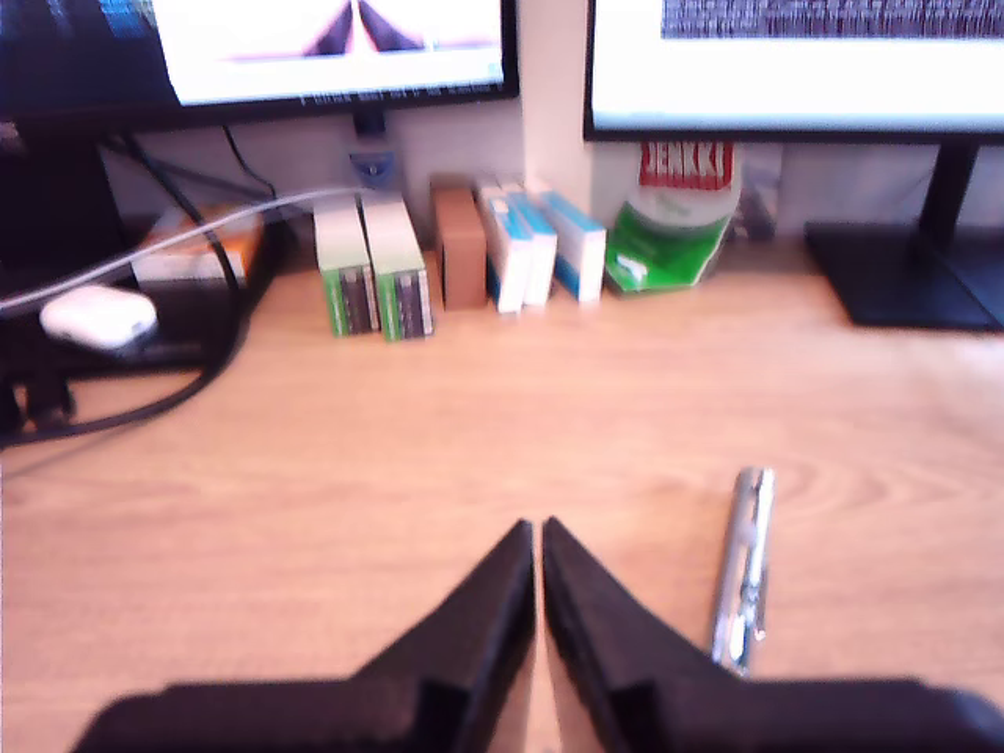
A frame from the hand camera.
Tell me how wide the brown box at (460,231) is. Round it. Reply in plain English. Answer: It measures about 3 cm.
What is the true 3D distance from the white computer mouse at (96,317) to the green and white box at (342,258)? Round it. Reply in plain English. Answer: It's about 15 cm.
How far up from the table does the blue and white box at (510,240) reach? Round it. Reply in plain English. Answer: I'd say 5 cm.
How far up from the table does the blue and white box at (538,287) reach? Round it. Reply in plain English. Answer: It's 5 cm tall.
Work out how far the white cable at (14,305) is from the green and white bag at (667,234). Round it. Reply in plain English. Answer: Somewhere around 45 cm.
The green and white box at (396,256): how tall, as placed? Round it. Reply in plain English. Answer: Its top is 5 cm up.
